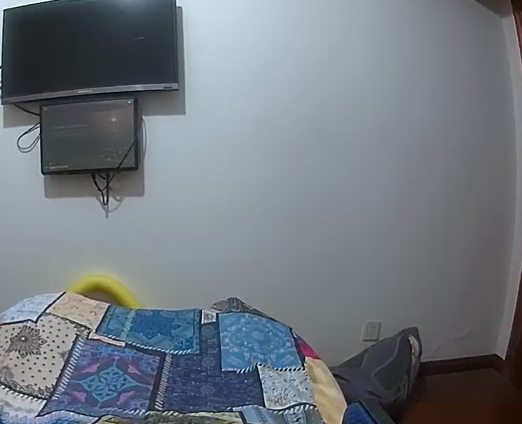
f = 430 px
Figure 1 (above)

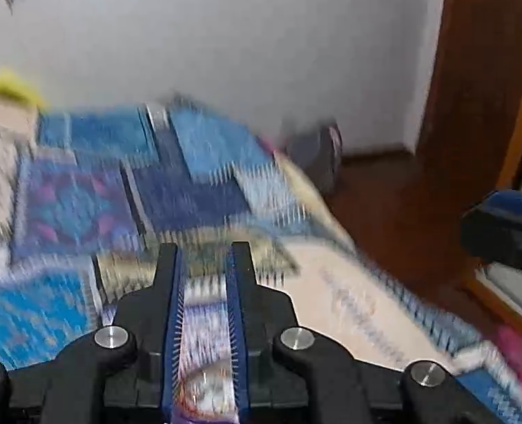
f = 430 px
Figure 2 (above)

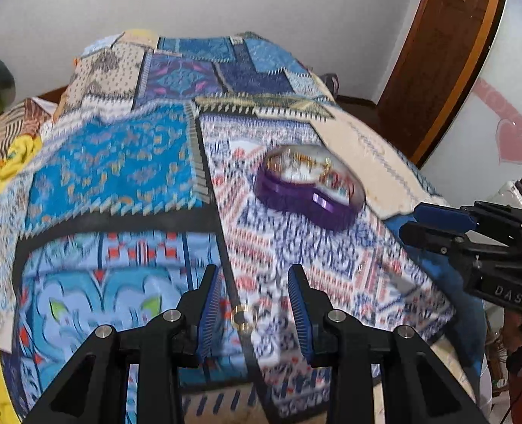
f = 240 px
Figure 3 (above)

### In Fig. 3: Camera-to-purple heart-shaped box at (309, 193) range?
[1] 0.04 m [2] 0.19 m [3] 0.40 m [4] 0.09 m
[2]

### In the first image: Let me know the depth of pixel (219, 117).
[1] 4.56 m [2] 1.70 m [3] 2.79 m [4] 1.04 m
[2]

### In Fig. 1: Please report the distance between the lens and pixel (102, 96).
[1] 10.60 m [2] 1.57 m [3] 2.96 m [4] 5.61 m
[2]

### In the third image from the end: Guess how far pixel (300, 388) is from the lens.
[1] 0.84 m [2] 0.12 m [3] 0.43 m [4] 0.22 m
[1]

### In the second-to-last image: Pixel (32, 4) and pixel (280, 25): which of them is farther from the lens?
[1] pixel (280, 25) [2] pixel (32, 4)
[1]

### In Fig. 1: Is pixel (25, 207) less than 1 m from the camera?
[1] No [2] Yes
[1]

